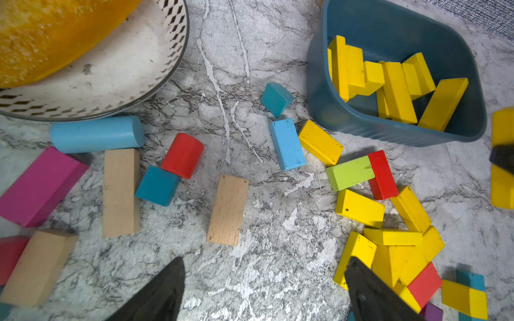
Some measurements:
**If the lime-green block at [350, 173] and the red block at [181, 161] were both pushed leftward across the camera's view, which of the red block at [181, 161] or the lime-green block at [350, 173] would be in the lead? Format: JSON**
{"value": "the red block"}

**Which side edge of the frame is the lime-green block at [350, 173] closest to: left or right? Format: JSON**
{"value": "right"}

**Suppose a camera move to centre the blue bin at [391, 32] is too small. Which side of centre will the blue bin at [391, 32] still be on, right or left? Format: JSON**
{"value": "right"}

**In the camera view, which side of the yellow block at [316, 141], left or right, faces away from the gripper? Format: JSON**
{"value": "right"}

